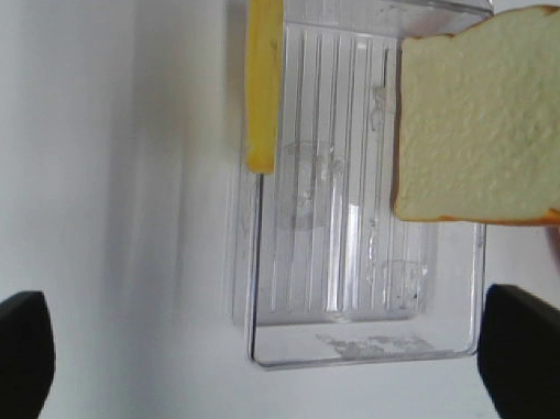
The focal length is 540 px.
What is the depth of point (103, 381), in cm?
28.1
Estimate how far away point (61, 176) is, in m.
0.274
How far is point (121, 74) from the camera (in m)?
0.283
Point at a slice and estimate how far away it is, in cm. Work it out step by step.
Pixel: (508, 139)
Endpoints: (507, 12), (507, 222)
Size in the image = 222 − 12 = 210 px
Physical size ≈ 10.2 cm
Distance = focal length × physical size / size in the image = 540 × 10.2 / 210 = 26.2 cm
